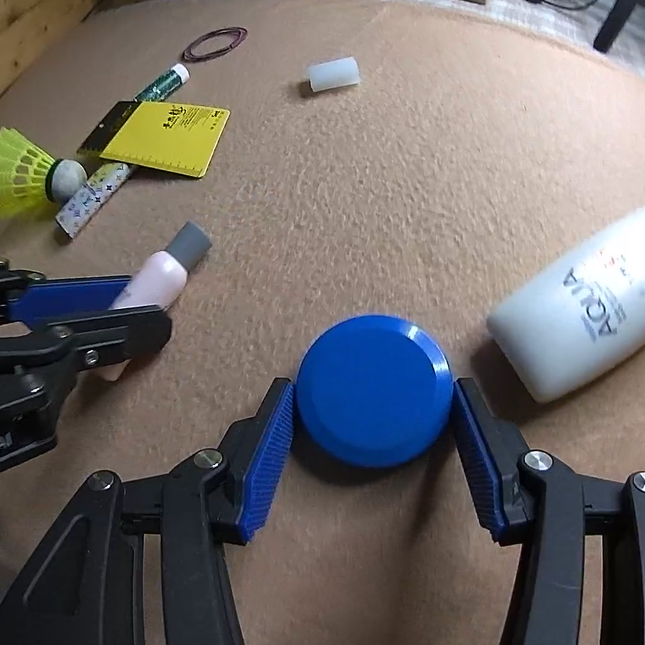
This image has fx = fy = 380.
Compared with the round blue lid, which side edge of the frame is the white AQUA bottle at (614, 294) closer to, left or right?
right
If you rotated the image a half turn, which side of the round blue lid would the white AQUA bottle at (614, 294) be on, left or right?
left
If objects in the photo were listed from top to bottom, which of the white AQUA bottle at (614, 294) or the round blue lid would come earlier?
the white AQUA bottle
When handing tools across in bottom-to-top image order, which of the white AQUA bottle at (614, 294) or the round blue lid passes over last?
the white AQUA bottle
